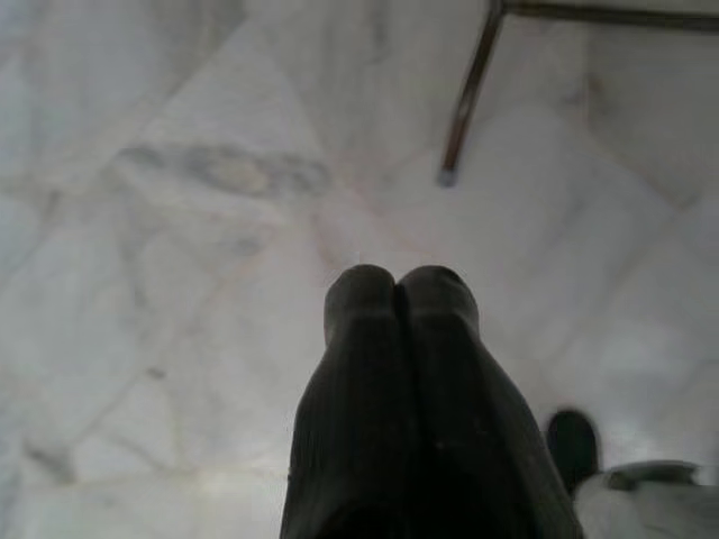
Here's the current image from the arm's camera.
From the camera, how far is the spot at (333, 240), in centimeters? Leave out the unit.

59.2

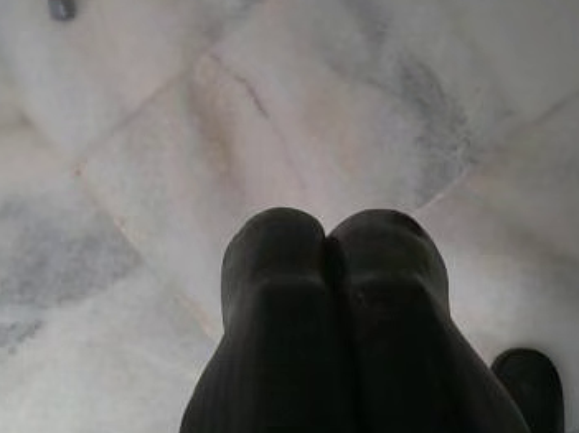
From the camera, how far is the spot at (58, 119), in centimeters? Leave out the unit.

66.6

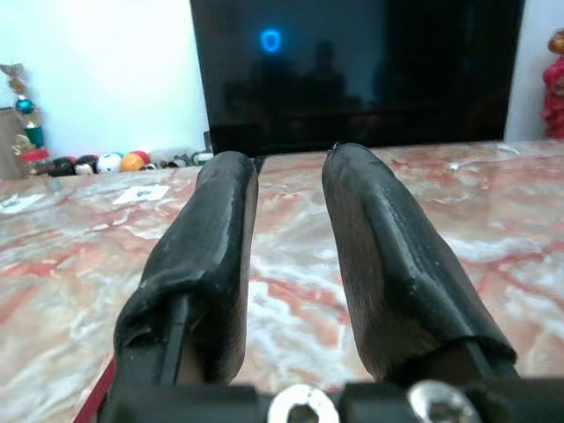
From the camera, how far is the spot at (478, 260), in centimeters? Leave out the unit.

40.5

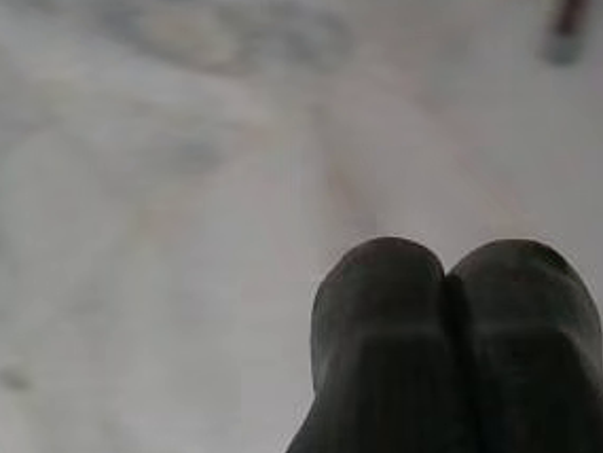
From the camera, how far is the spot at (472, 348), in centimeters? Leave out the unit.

7.2

